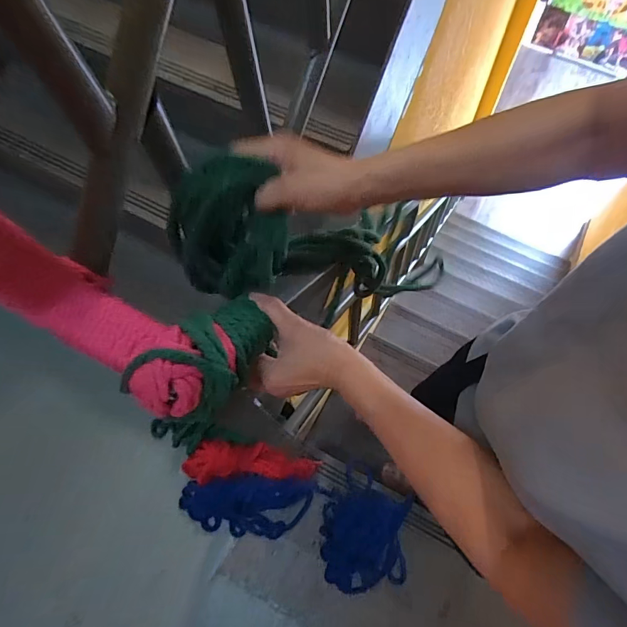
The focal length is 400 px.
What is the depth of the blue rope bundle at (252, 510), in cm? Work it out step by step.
Endpoints: (178, 501), (307, 510)
Real size ≈ 33.4 cm
Size in the image = √((307 - 178)² + (510 - 501)²) = 129 px
Distance = focal length · real size / size in the image = 400 · 33.4 / 129 = 103.6 cm
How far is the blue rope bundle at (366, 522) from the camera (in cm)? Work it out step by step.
Endpoints: (349, 466), (349, 594)
Real size ≈ 33.7 cm
Size in the image = 594 - 466 = 128 px
Distance = focal length · real size / size in the image = 400 · 33.7 / 128 = 105.3 cm
